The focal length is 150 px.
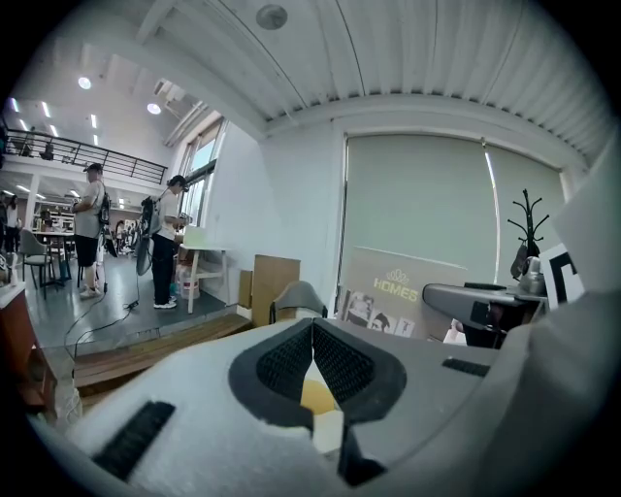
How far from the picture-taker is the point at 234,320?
154.6cm

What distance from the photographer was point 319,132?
1.482 meters

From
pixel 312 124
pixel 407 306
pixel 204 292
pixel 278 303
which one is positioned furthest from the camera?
pixel 204 292

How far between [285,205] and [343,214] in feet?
2.147

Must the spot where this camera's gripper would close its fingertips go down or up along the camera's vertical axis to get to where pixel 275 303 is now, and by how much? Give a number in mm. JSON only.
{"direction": "down", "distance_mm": 448}

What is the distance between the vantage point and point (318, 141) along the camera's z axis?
1485 mm

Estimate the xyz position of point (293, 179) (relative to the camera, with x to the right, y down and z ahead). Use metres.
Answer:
(-0.221, -0.809, 1.599)

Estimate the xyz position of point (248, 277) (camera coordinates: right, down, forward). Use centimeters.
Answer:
(-82.1, 36.7, 178.6)

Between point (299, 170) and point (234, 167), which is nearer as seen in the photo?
point (299, 170)

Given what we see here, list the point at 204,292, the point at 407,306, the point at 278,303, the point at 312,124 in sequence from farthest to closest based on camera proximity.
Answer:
the point at 204,292, the point at 312,124, the point at 278,303, the point at 407,306

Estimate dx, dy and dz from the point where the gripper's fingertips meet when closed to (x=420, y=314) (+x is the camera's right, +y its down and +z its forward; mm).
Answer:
(127, 30, 40)

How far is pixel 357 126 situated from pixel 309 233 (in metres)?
1.375

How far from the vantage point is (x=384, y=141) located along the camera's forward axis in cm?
137.1

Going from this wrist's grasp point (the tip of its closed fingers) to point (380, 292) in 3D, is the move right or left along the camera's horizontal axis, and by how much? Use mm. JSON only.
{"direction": "right", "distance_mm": 91}

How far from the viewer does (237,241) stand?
1938mm

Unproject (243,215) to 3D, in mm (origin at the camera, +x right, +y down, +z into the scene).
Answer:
(-969, -472, 1908)

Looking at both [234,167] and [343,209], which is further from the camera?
[234,167]

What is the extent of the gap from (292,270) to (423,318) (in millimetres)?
1456

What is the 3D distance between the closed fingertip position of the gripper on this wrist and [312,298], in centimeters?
139.3

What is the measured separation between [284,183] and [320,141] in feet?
2.161

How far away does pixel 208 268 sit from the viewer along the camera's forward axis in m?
1.927

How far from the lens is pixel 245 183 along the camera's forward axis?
191.7cm

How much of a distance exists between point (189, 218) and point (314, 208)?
1591 millimetres

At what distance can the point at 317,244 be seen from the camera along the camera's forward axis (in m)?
1.470

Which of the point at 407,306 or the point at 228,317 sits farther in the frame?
the point at 228,317

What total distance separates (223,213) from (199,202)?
1760 millimetres

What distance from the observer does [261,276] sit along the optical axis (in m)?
1.693
